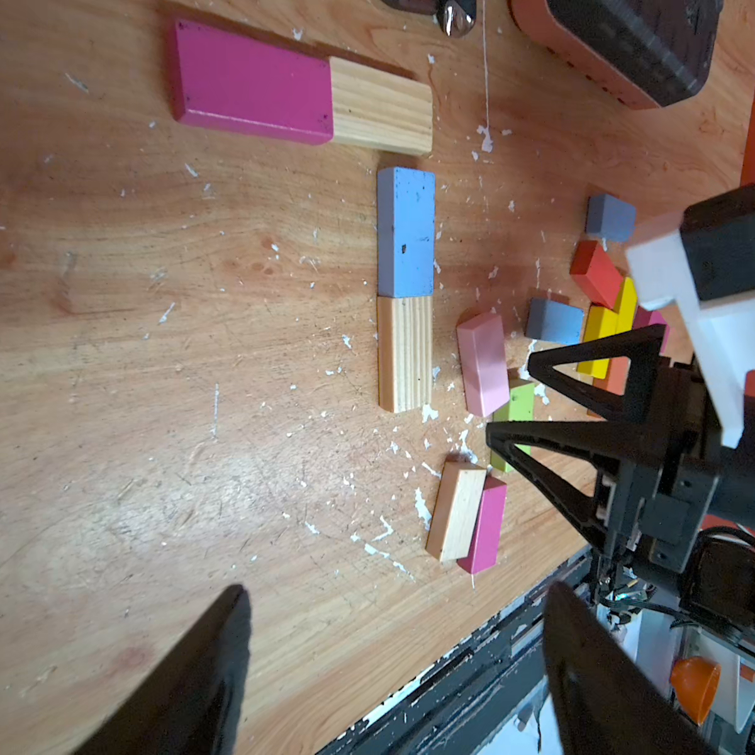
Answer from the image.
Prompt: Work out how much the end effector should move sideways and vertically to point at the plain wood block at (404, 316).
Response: 5 mm right and 8 mm up.

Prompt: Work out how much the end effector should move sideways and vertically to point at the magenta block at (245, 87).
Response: 56 mm left and 103 mm up.

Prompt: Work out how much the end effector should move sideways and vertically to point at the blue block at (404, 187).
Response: 4 mm right and 67 mm up.

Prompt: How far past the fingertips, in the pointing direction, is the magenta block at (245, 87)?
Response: 122 mm.

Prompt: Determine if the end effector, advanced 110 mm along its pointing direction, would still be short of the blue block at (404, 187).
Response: Yep.

